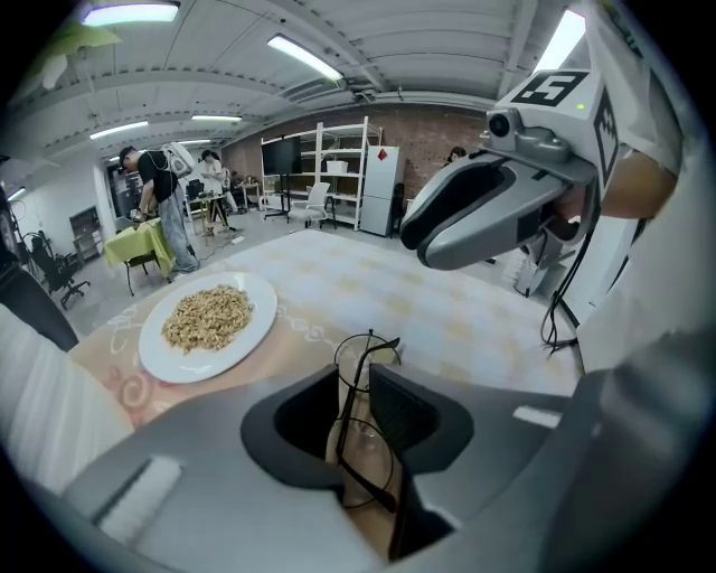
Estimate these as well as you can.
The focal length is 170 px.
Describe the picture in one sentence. A gripper holds a pair of glasses over a table with a plate of food, while a second gripper is held nearby and people work in the large room behind.
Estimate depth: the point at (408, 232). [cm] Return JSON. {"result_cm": 11.8}
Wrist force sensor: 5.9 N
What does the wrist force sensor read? 5.9 N
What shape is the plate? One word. Round
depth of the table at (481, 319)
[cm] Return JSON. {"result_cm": 18.1}
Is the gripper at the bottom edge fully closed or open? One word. Open
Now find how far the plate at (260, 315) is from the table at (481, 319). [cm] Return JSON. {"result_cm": 25.8}
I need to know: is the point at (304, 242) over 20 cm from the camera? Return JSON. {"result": true}
